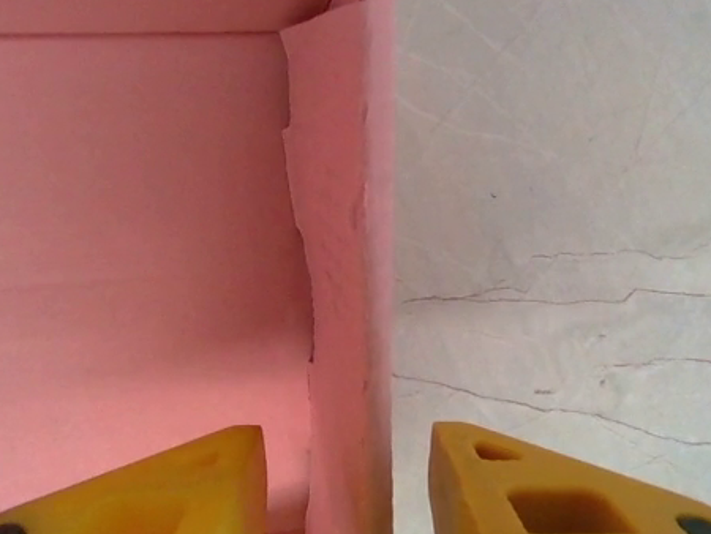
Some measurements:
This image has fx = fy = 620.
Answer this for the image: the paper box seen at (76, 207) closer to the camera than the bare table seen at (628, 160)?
Yes
